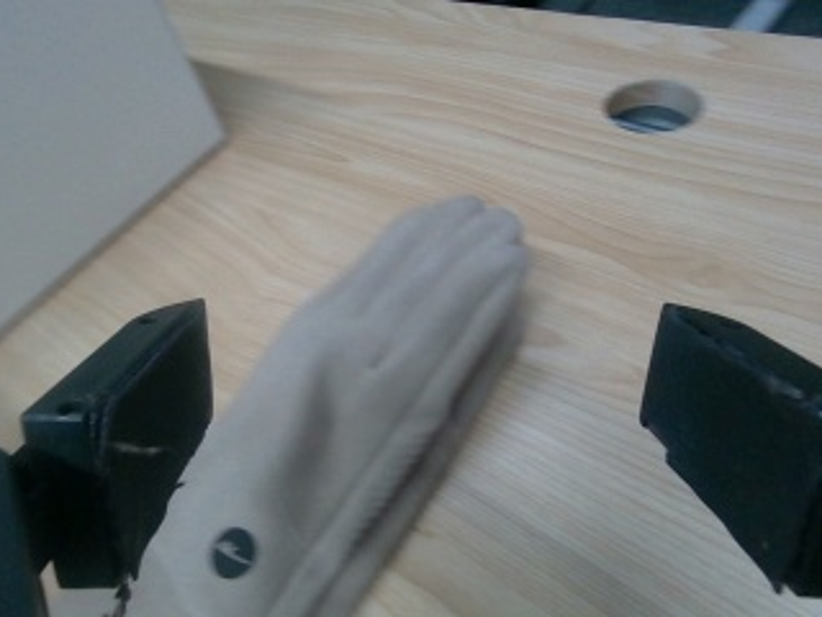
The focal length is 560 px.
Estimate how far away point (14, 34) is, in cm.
26.4
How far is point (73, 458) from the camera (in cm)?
6.4
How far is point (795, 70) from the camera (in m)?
0.30
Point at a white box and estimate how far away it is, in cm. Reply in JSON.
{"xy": [21, 116], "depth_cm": 28.0}
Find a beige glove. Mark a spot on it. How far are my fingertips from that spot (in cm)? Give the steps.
Where the fingertips would meet: pixel (415, 340), depth ≈ 11.2 cm
Beige glove: pixel (314, 471), depth ≈ 19.7 cm
Forward = object depth - fingertip depth = 19.7 - 11.2 = 8.5 cm
Right of the fingertips ≈ -2.9 cm
Down from the fingertips ≈ 5.1 cm
Straight-line distance = sqrt(forward^2 + right^2 + down^2) = sqrt(8.5^2 + (-2.9)^2 + 5.1^2) = 10.3 cm
